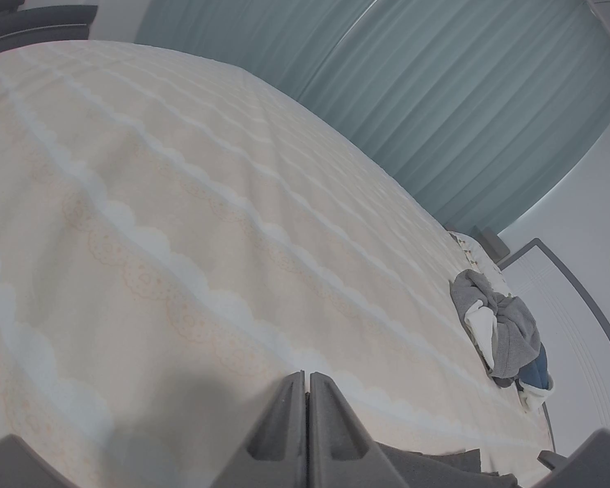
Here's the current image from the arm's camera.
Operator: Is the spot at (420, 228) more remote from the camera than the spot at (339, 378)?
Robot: Yes
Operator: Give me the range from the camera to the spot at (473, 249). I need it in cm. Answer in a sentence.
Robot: In this image, the depth of the spot at (473, 249) is roughly 97.2 centimetres.
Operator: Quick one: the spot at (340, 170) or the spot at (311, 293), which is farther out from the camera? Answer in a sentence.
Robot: From the camera's viewpoint, the farther of the spot at (311, 293) and the spot at (340, 170) is the spot at (340, 170).
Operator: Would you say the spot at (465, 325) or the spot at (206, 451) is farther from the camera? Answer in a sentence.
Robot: Checking the spot at (465, 325) against the spot at (206, 451), the farther from the camera turns out to be the spot at (465, 325).
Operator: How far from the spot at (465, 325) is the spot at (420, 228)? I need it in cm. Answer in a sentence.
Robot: The straight-line distance between the spot at (420, 228) and the spot at (465, 325) is 33.8 centimetres.
